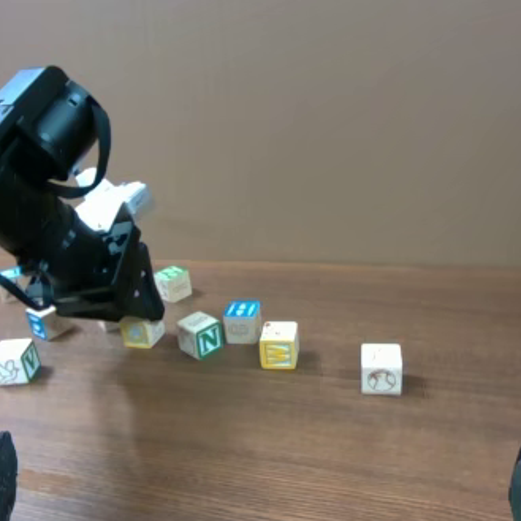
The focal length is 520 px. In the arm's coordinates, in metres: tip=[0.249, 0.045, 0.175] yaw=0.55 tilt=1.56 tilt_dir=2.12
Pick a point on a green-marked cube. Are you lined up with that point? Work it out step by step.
Green-marked cube: at (200, 328)
Where the gripper would land if it went straight down: below the image
Gap right in the image ≈ -0.075 m
Gap up in the image ≈ 0.330 m
Image right, in the arm's axes = (cos(yaw), sin(yaw)) = (cos(0.55), sin(0.55)) = (0.853, 0.523)
Image up, in the arm's axes = (-sin(yaw), cos(yaw)) = (-0.523, 0.853)
Move = gap right · image right + gap up · image up = -0.075 · (0.853, 0.523) + 0.330 · (-0.523, 0.853) = (-0.237, 0.242) m
Target = tip + move = (0.249, 0.045) + (-0.237, 0.242) = (0.012, 0.287) m
Length of the move = √((-0.237)² + 0.242²) = 0.339 m
Lined up (within 0.02 m)? 0.339 ≥ 0.02, so no
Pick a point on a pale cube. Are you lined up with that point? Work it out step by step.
Pale cube: at (380, 355)
Where the gripper would land if it went straight down: below the image
Gap right in the image ≈ 0.075 m
Gap up in the image ≈ 0.265 m
Image right, in the arm's axes = (cos(yaw), sin(yaw)) = (cos(0.55), sin(0.55)) = (0.853, 0.523)
Image up, in the arm's axes = (-sin(yaw), cos(yaw)) = (-0.523, 0.853)
Move = gap right · image right + gap up · image up = 0.075 · (0.853, 0.523) + 0.265 · (-0.523, 0.853) = (-0.075, 0.265) m
Target = tip + move = (0.249, 0.045) + (-0.075, 0.265) = (0.174, 0.310) m
Length of the move = √((-0.075)² + 0.265²) = 0.275 m
Lined up (within 0.02 m)? 0.275 ≥ 0.02, so no
